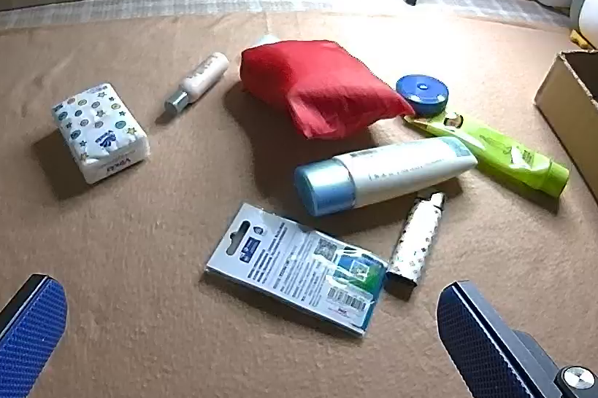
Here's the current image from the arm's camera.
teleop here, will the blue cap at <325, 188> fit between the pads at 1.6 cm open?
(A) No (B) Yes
A
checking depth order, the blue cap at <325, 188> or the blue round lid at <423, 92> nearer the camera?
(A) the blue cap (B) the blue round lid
A
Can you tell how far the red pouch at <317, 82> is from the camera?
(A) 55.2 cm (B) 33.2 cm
B
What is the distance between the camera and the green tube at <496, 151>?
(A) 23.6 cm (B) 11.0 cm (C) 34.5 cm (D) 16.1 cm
C
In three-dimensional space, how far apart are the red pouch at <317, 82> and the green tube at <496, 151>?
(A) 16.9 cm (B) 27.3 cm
A
